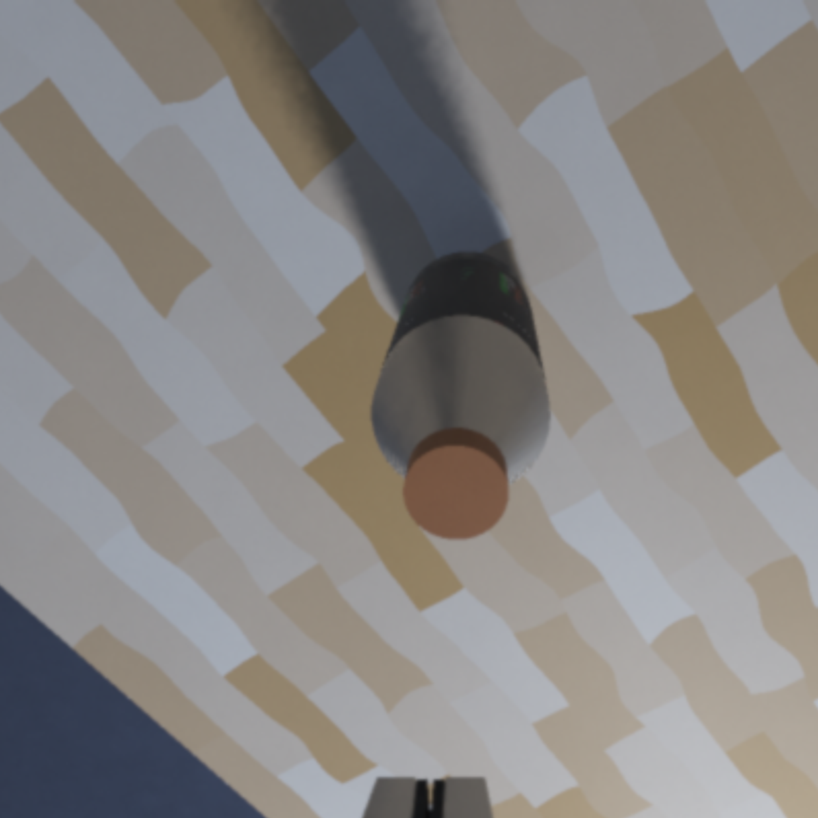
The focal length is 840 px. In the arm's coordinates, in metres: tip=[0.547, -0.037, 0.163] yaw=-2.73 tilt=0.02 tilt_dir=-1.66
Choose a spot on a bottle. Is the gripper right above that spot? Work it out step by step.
Bottle: pixel (461, 393)
Spot straight below the gripper: (454, 489)
Offset right in the image: about 0.002 m
Offset up in the image: about 0.018 m
Image right, in the arm's axes = (cos(yaw), sin(yaw)) = (cos(-2.73), sin(-2.73)) = (-0.916, -0.400)
Image up, in the arm's axes = (-sin(yaw), cos(yaw)) = (0.400, -0.916)
Move = offset right * image right + offset up * image up = 0.002 * (-0.916, -0.400) + 0.018 * (0.400, -0.916) = (0.005, -0.017) m
Target = tip + move = (0.547, -0.037) + (0.005, -0.017) = (0.552, -0.054) m
Length of the move = sqrt(0.005^2 + (-0.017)^2) = 0.018 m
Lined up (within 0.02 m)? 0.018 < 0.02, so yes
